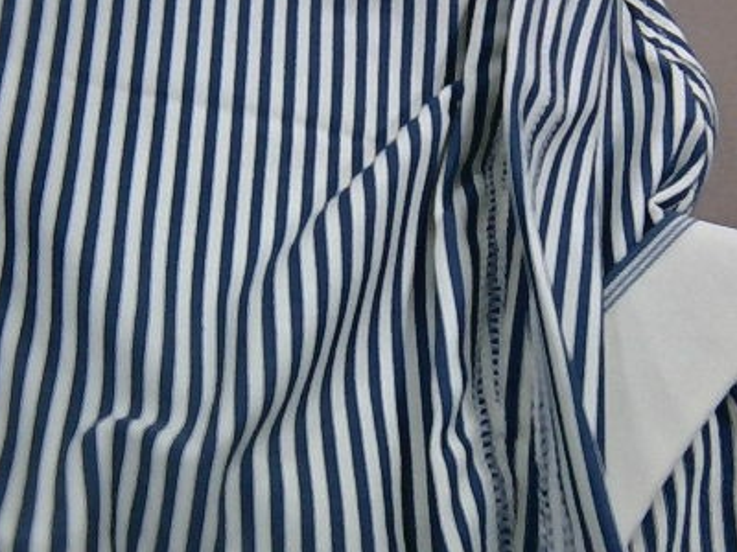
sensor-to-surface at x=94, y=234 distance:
0.194m
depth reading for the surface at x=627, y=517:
0.185m
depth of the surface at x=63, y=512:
0.169m
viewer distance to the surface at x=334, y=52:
0.225m
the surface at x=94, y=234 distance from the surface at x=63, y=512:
0.062m
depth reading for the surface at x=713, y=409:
0.207m
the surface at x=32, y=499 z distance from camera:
0.170m
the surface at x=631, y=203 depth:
0.220m
